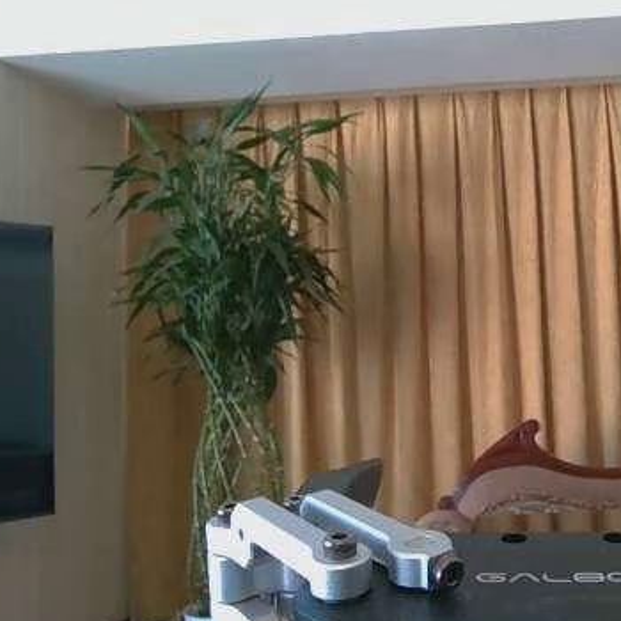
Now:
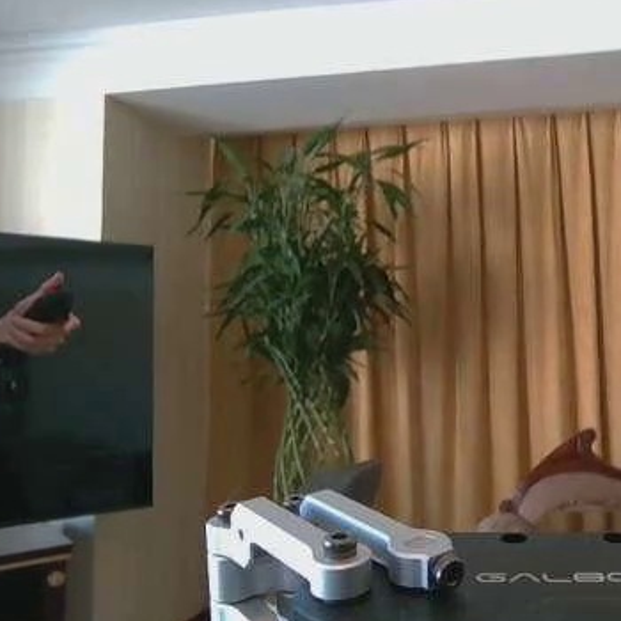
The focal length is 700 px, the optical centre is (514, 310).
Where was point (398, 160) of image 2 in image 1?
[330, 137]
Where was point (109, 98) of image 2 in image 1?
[0, 62]
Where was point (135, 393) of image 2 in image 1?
[33, 388]
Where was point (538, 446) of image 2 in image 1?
[480, 438]
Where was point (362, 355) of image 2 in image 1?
[290, 345]
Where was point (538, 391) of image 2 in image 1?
[480, 380]
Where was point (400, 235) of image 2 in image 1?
[332, 216]
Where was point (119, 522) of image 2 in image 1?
[18, 532]
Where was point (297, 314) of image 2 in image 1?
[216, 301]
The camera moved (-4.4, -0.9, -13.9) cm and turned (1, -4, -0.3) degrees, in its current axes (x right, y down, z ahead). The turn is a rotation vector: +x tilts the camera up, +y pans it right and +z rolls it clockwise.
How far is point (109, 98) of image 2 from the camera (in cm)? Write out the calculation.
Same point in image 1: (0, 62)
Lens distortion: small
Corrected for the turn = (0, 62) rotated by (-1, 4, 0.3) degrees = (76, 84)
Disparity in x = 76 - 109 = -33 px
Pixels from centre = 76 - 514 = -438 px
Depth = (focal length * move right - pixels from centre * move ahead) / disparity = (700 * (-4.4) - (-438) * (-13.9)) / (-33) = (-3080 - 6088.2) / (-33) = -9168.2 / (-33) = 277.8 cm
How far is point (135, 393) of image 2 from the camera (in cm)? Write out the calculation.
Same point in image 1: (33, 388)
Lens distortion: small
Corrected for the turn = (33, 388) rotated by (-1, 4, 0.3) degrees = (100, 394)
Disparity in x = 100 - 135 = -35 px
Pixels from centre = 100 - 514 = -414 px
Depth = (focal length * move right - pixels from centre * move ahead) / disparity = (700 * (-4.4) - (-414) * (-13.9)) / (-35) = (-3080 - 5754.6) / (-35) = -8834.6 / (-35) = 252.4 cm
